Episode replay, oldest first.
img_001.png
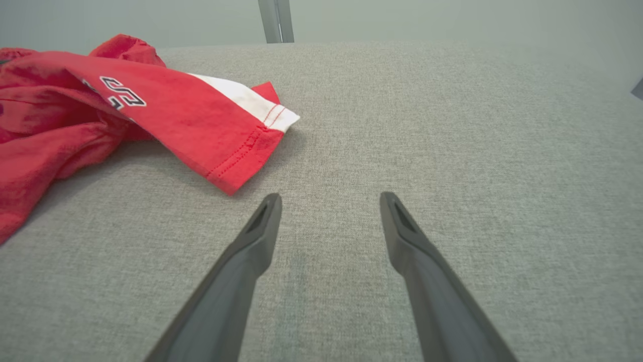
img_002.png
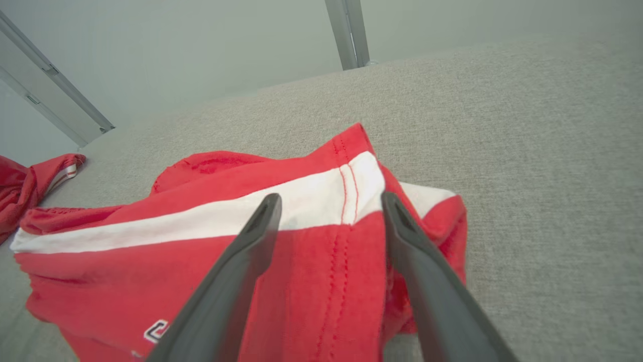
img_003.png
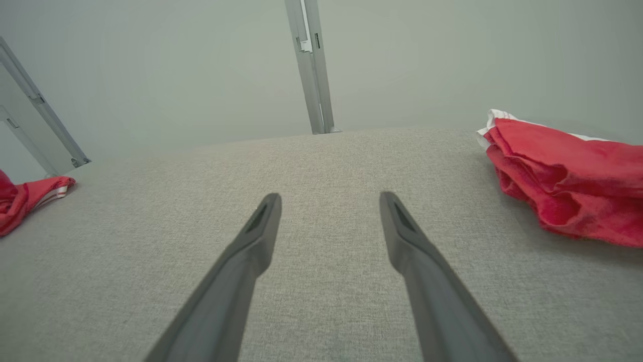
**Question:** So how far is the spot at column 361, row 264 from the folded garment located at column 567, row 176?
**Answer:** My estimate is 162 mm.

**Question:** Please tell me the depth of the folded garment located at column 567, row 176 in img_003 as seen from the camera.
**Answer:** It's about 171 mm away.

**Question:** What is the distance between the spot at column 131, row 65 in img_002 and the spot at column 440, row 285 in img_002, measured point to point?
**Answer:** About 921 mm, straight-line.

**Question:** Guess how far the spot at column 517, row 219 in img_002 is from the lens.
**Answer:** Close to 123 mm.

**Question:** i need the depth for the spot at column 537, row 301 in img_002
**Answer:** 99 mm.

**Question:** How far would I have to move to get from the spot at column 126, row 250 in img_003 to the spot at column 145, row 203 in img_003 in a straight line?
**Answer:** I get 82 mm.

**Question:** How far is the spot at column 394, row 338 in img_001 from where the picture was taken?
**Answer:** Roughly 103 mm.

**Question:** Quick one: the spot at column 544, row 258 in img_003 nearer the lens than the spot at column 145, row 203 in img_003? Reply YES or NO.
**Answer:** YES

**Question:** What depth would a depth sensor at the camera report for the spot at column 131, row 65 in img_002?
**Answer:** Depth: 695 mm.

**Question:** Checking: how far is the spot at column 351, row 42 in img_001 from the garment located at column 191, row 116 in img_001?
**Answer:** Estimated: 246 mm.

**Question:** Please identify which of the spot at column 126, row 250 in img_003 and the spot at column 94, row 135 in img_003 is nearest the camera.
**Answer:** Looks like the spot at column 126, row 250 in img_003.

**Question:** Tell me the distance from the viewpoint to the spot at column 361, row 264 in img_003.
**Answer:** 195 mm from the camera.

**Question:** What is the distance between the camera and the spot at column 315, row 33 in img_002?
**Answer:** Somewhere near 542 mm.

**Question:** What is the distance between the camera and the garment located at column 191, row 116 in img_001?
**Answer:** About 157 mm.

